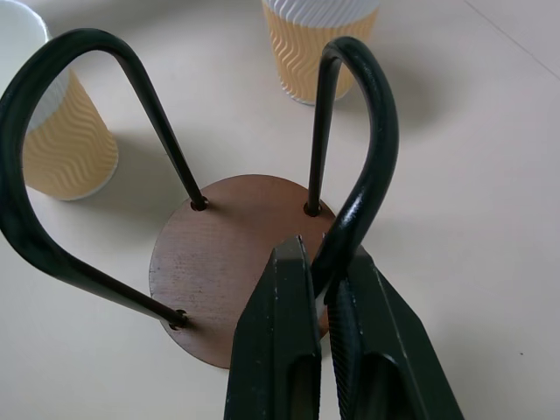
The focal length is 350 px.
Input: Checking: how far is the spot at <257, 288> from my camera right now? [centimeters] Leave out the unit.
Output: 7.2
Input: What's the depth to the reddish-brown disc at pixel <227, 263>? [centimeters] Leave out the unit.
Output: 16.8
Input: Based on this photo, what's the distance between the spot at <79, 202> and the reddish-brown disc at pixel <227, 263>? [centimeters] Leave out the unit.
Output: 11.2
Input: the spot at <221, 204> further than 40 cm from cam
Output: no
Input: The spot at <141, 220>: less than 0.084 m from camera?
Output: no
